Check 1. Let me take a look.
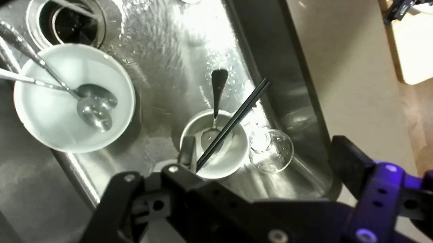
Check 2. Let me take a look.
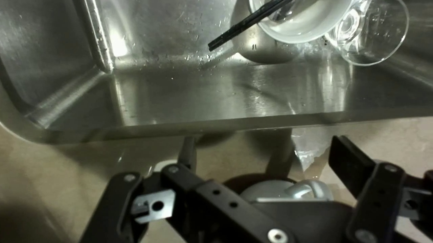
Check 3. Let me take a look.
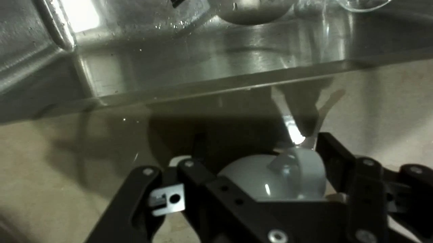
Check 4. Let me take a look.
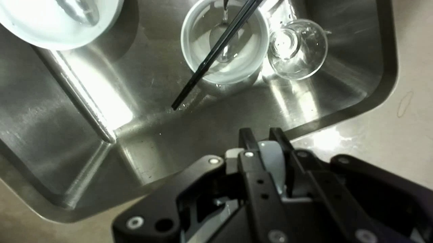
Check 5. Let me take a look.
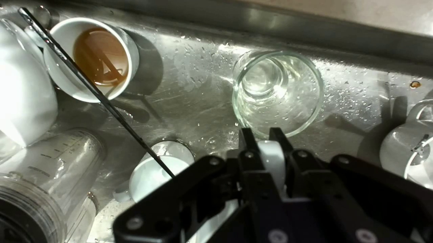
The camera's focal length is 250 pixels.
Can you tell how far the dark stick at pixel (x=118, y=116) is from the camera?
Its depth is about 27.8 cm.

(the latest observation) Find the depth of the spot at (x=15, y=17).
Maybe 29.3 cm.

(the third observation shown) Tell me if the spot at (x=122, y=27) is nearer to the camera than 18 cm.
no

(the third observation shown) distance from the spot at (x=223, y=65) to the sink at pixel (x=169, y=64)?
My estimate is 6.8 cm.

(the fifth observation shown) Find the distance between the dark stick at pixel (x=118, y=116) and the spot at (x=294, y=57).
About 19.5 cm, straight-line.

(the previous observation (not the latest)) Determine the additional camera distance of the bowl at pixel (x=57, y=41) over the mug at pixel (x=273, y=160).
My estimate is 18.6 cm.

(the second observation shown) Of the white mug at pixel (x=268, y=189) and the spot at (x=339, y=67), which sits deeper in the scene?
That's the spot at (x=339, y=67).

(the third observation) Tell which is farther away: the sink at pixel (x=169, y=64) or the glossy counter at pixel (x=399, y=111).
The sink is the farther one.

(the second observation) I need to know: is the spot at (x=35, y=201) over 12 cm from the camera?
yes

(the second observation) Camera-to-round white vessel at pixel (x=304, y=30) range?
The camera is 28.2 cm from the round white vessel at pixel (x=304, y=30).

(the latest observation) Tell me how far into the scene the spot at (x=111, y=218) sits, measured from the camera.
I'd say 41.0 cm.

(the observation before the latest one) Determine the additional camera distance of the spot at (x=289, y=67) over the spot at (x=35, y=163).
About 9.0 cm.

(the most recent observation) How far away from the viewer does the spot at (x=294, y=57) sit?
Estimated at 22.6 cm.

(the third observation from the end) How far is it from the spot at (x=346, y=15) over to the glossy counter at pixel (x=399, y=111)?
My estimate is 18.0 cm.

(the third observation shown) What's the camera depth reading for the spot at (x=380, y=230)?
It's about 7.3 cm away.

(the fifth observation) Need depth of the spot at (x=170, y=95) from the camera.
That's 34.9 cm.

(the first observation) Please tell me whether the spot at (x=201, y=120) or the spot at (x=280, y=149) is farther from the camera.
That would be the spot at (x=280, y=149).

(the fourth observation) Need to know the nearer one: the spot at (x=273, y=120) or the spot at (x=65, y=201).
The spot at (x=65, y=201).

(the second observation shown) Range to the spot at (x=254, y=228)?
Looks like 7.5 cm.

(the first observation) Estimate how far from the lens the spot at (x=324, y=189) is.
Close to 33.7 cm.

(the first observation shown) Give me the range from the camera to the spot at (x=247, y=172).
Approximately 47.9 cm.

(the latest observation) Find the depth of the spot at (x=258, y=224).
The spot at (x=258, y=224) sits about 7.4 cm away.

